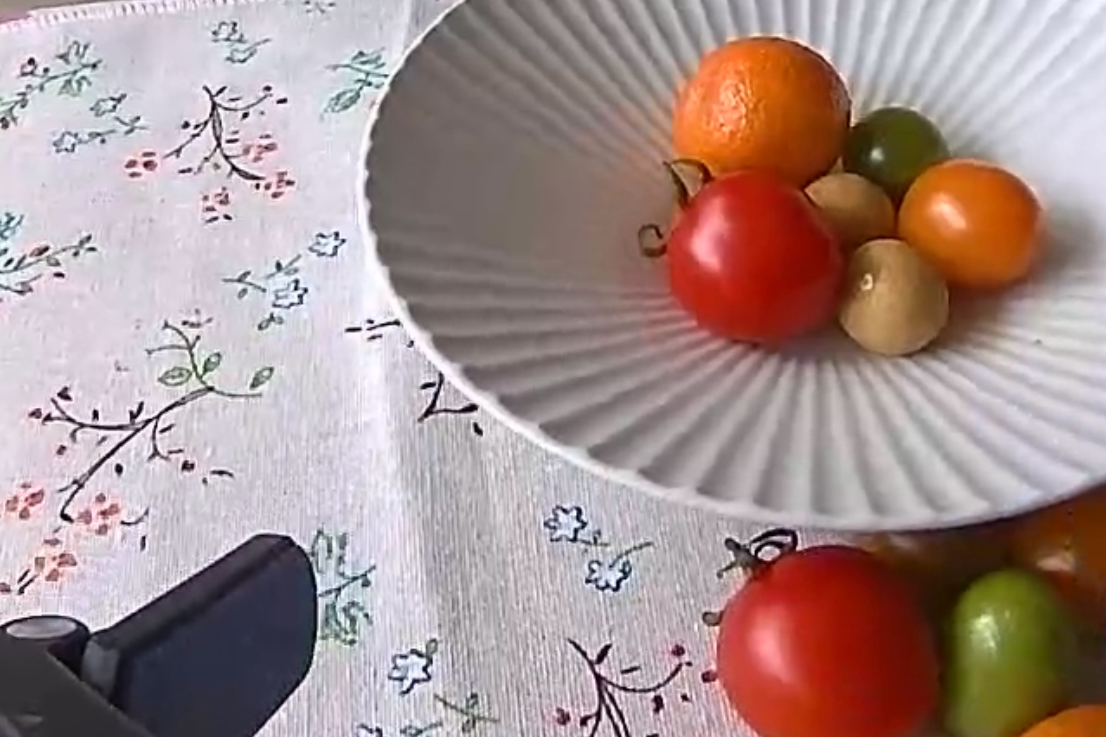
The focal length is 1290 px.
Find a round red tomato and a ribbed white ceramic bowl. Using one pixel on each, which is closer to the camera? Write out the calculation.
Round red tomato: pixel (752, 260), depth ≈ 26.5 cm
Ribbed white ceramic bowl: pixel (584, 185), depth ≈ 30.0 cm
Comparison: 26.5 < 30.0
Closer to the camera: round red tomato
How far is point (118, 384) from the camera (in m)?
0.274
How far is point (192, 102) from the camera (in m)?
0.348
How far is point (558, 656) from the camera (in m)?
0.234
